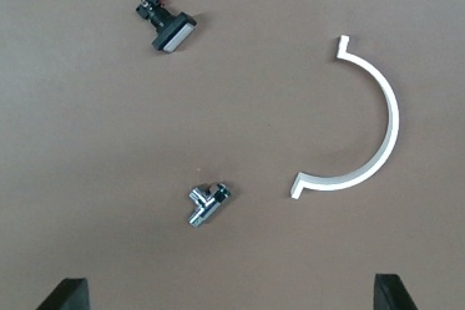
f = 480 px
[INFO] the curved strip @ (306, 181) lateral side vs the fingertips: right
[INFO] approach-axis distance from the gripper tips to the curved strip @ (306, 181): 389 mm
